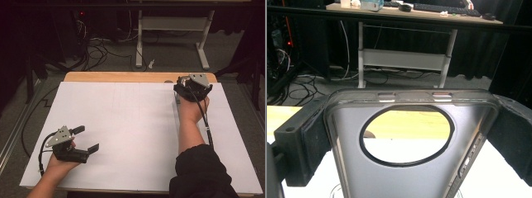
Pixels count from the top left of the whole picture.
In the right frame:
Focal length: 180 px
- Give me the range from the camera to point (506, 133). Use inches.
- 3.2 inches
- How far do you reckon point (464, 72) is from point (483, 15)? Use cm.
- 110.5 centimetres
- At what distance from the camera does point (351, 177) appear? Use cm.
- 10.0 centimetres
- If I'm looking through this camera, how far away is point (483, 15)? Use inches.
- 43.8 inches
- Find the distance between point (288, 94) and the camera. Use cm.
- 154.8 centimetres
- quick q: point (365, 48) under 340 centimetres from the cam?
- yes
